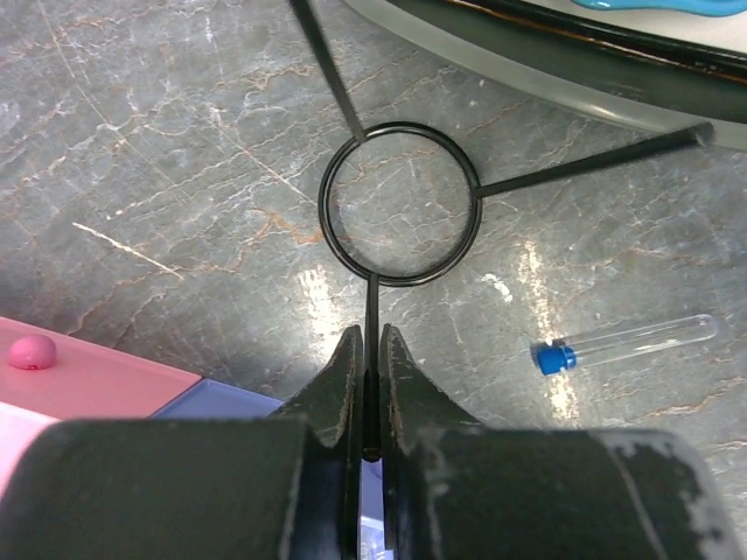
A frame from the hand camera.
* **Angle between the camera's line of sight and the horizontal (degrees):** 81
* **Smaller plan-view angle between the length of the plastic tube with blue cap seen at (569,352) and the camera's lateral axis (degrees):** 12
